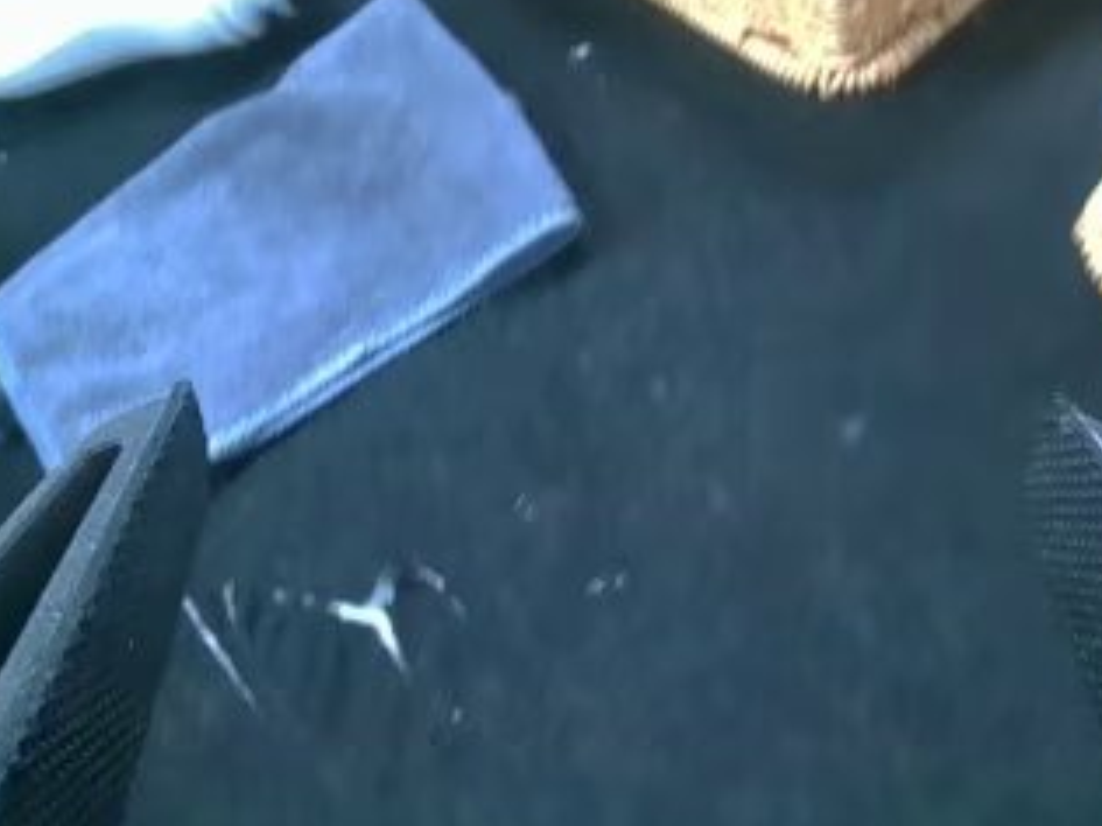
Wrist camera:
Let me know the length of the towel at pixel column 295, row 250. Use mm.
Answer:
about 171 mm
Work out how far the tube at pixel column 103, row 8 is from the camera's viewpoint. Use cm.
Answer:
about 39 cm
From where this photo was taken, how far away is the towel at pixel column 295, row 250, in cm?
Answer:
about 33 cm
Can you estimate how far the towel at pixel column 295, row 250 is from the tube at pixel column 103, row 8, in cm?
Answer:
about 14 cm
